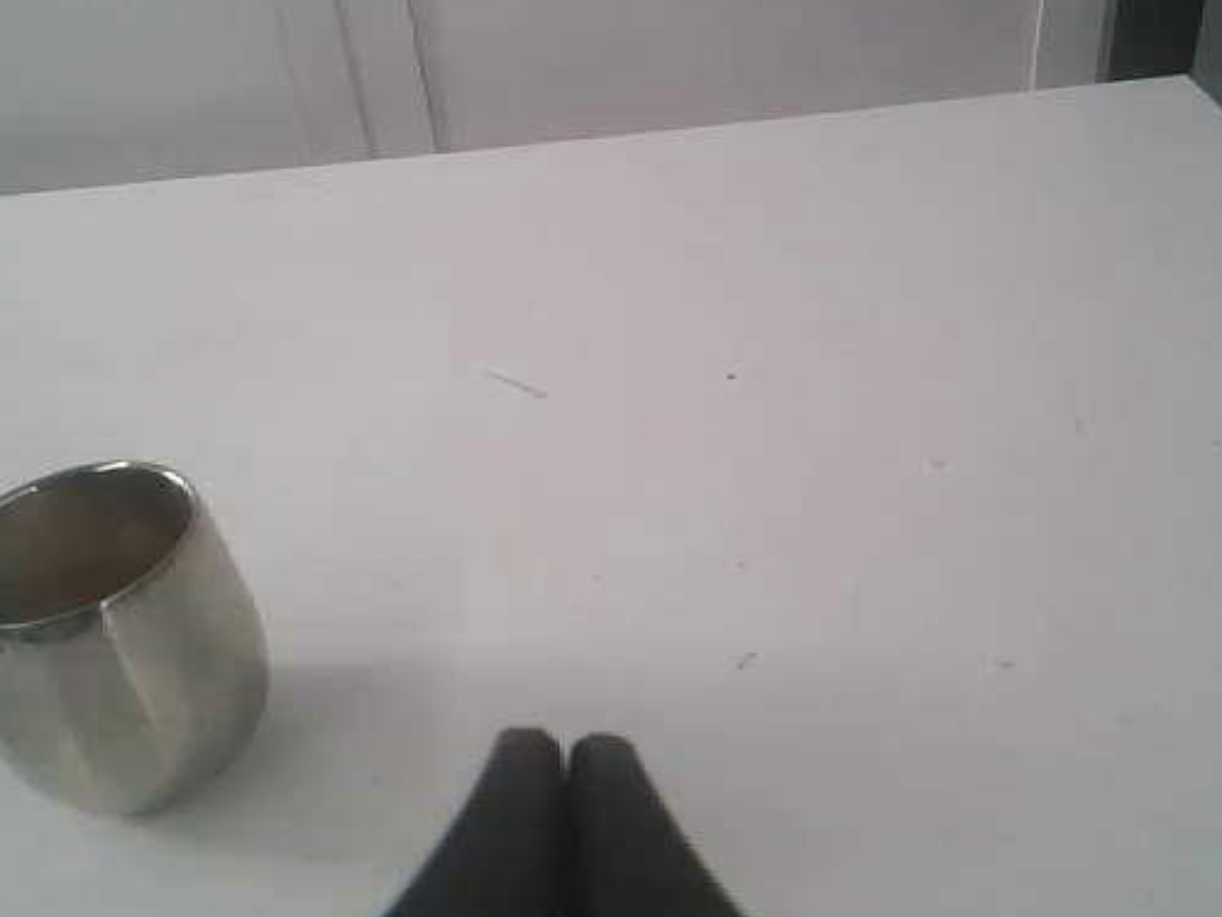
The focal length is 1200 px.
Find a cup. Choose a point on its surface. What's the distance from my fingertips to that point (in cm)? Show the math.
Where the fingertips would meet: pixel (559, 823), depth ~ 12.0 cm
Cup: pixel (113, 663), depth ~ 29.5 cm
Ahead = object depth - fingertip depth = 29.5 - 12.0 = 17.5 cm
Right of the fingertips ~ -10.9 cm
Down from the fingertips ~ 0.7 cm
Straight-line distance = sqrt(ahead**2 + right**2 + down**2) = sqrt(17.5**2 + (-10.9)**2 + 0.7**2) = 20.6 cm
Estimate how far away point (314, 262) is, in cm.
62.5
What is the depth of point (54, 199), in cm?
75.1
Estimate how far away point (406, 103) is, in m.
1.149
